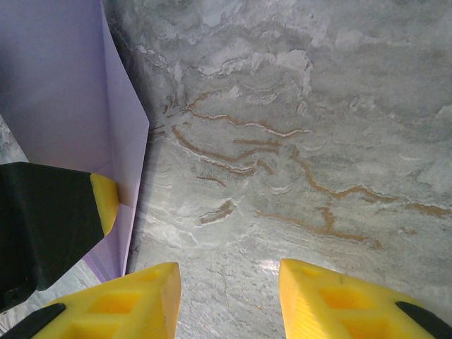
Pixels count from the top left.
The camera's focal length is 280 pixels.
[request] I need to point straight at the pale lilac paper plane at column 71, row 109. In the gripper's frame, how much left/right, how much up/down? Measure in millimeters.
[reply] Shift 101 millimeters to the left and 32 millimeters up.
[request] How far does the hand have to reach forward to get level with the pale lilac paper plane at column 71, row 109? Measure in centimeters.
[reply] About 10.8 centimeters along the axis.
